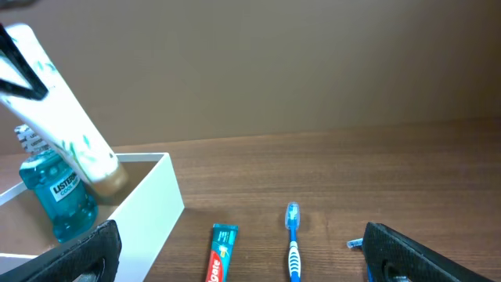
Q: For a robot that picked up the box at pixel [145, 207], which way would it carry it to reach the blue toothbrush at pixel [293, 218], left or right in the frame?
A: Right
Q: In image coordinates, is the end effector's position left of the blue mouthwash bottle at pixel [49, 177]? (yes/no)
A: No
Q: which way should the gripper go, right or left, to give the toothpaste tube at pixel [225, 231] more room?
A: Right
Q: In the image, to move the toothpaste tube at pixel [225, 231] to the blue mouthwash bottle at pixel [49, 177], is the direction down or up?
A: Up
